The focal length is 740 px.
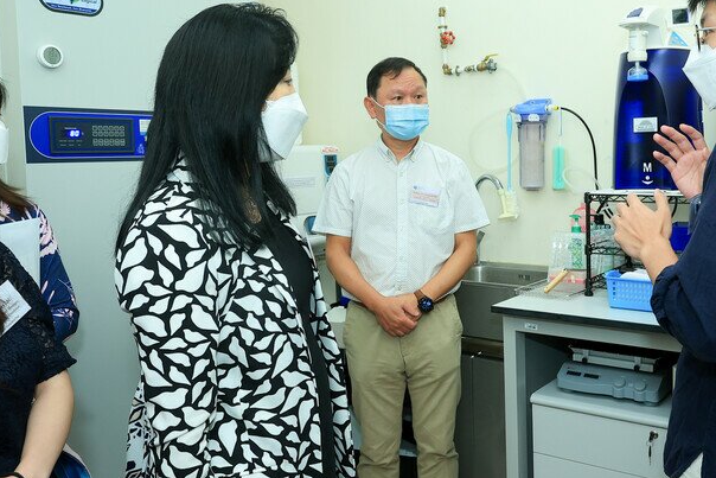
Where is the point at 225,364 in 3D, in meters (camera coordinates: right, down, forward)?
(-0.19, 0.19, 1.11)

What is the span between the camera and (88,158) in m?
2.26

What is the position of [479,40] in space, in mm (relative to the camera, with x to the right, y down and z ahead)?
(494, -804, 2955)

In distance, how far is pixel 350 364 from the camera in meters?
2.50

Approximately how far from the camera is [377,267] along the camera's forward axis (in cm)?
248

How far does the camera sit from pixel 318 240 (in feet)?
10.5

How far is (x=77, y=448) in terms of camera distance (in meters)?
2.27

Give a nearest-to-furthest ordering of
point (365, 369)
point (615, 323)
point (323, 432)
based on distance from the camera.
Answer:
point (323, 432) → point (615, 323) → point (365, 369)

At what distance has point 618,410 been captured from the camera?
6.61ft

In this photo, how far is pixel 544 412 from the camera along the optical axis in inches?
84.5

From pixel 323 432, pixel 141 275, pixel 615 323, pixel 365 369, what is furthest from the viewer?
pixel 365 369

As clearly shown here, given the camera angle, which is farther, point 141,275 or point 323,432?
point 323,432

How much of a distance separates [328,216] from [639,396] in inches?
45.7

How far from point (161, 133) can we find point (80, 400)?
1.39m

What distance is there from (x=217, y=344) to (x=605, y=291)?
157 cm

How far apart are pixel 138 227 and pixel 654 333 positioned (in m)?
1.39

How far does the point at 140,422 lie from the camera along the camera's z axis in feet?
4.31

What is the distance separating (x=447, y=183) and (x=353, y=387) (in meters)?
0.76

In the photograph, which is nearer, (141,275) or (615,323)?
(141,275)

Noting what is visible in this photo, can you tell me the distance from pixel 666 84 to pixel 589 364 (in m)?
0.88

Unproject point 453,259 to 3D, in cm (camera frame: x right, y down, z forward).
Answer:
(32, 7, 247)

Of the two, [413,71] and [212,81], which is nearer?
[212,81]

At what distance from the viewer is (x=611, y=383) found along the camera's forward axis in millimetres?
2103
